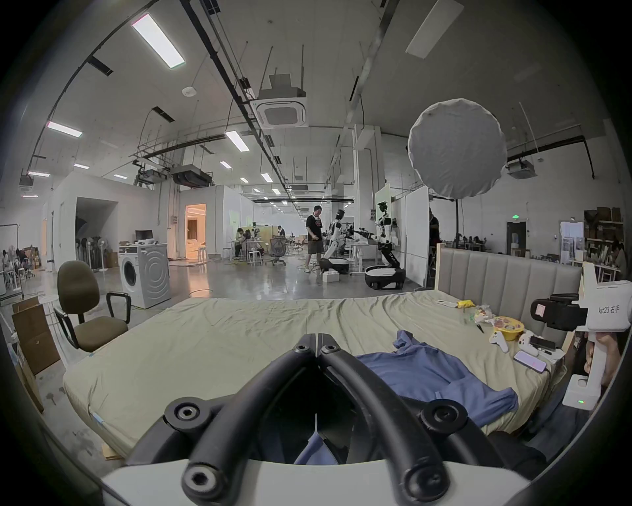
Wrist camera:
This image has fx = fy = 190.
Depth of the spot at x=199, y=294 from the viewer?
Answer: About 2.73 m.
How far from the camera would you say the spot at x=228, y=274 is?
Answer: About 4.41 m.
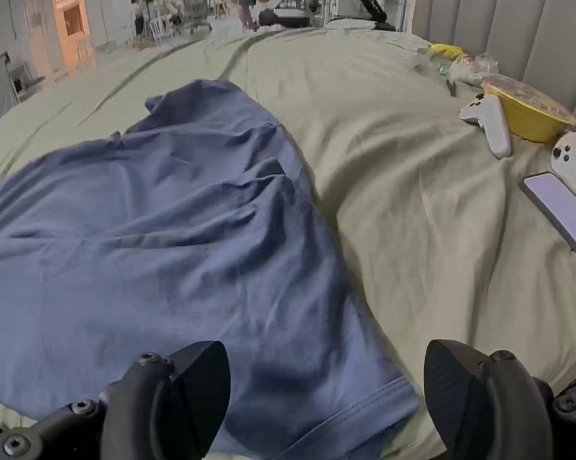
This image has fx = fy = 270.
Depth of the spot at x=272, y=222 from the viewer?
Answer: About 0.19 m.
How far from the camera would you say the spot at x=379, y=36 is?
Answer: About 0.74 m.
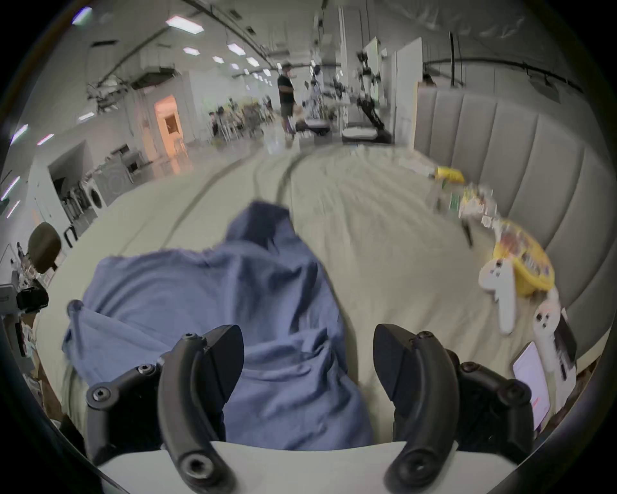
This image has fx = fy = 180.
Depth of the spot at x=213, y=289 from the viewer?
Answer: About 0.25 m.
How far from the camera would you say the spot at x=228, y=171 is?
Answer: About 0.64 m.
